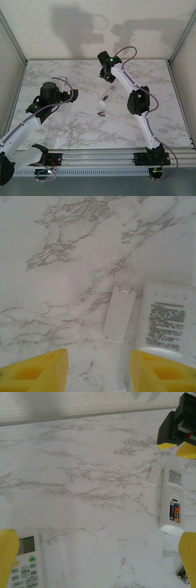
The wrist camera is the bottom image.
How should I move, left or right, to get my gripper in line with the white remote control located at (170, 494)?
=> I'm going with right.
